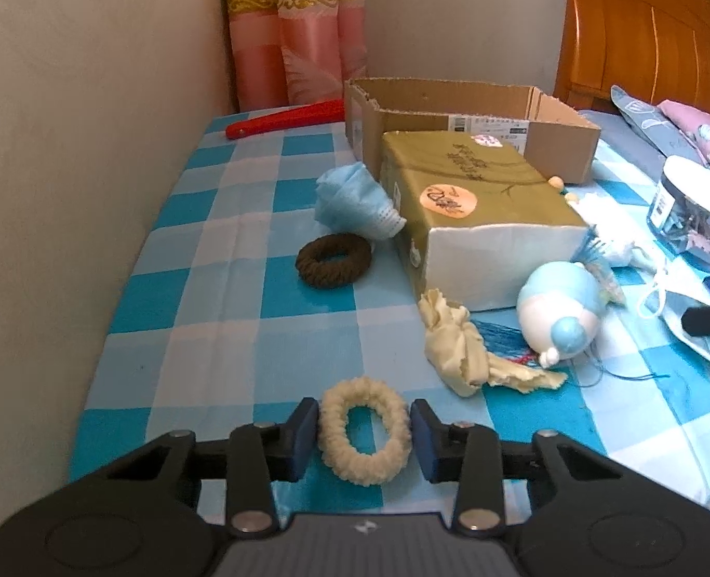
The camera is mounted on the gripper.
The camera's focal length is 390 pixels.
Comparing the spot at pixel (463, 515) with the spot at pixel (104, 314), the object at greater depth is the spot at pixel (104, 314).
Checking the spot at pixel (263, 232) against the spot at pixel (410, 387), the farther from the camera turns out to be the spot at pixel (263, 232).
Looking through the camera, the spot at pixel (195, 10) is about 38.1 cm away.
Looking through the camera, the spot at pixel (72, 275) is about 18.5 cm away.
The actual distance between the spot at pixel (463, 515) and the spot at pixel (410, 387) is close to 12.6 cm.
The spot at pixel (82, 372) appears at a camera distance of 18.3 cm.
